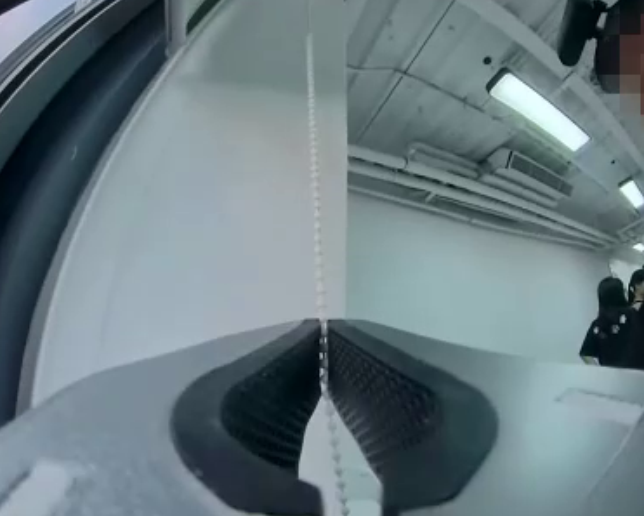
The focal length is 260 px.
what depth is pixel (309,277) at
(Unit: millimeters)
214 mm

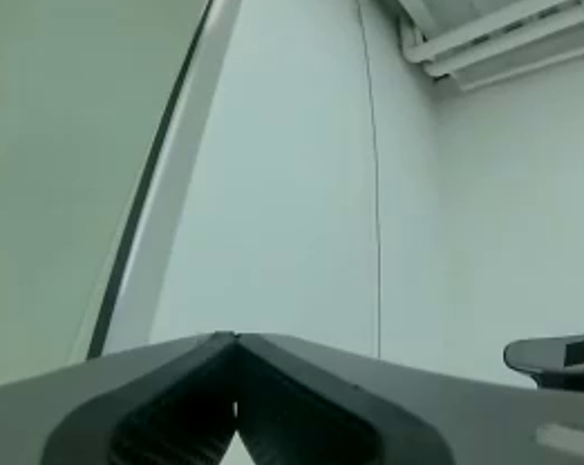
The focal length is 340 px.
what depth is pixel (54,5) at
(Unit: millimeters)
570 mm

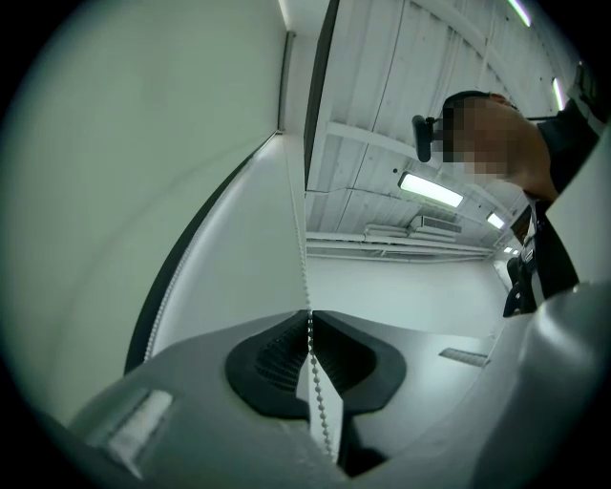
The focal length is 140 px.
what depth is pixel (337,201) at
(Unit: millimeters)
1785 mm

